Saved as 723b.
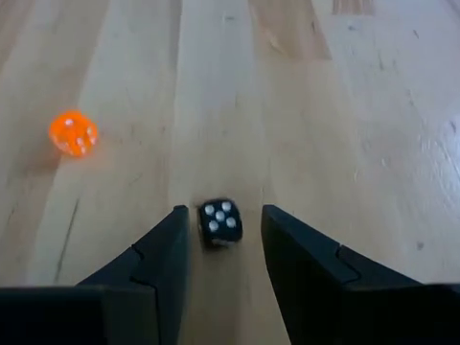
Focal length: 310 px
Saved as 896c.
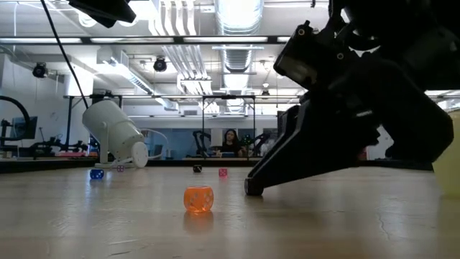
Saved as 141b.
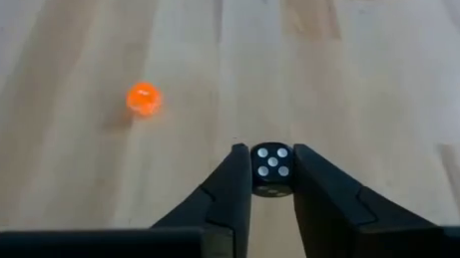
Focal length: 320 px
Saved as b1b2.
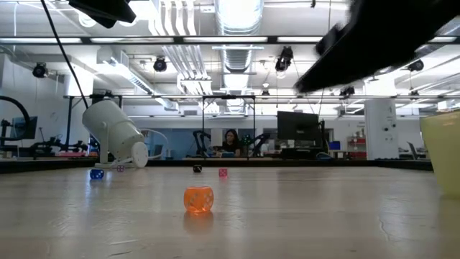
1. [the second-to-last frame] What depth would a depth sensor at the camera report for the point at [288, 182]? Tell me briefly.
About 0.104 meters.
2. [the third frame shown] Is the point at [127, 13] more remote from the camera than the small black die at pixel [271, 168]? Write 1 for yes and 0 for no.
1
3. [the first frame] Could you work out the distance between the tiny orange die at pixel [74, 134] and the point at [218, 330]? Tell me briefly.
Roughly 0.091 meters in a straight line.
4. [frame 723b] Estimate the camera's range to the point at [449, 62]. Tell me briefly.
Depth: 0.191 meters.
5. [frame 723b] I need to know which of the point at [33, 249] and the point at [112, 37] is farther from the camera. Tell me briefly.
That would be the point at [112, 37].
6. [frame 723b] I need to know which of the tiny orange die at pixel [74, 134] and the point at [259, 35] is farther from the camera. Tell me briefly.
The point at [259, 35] sits farther back.
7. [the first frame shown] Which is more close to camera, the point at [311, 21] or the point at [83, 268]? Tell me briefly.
That's the point at [83, 268].
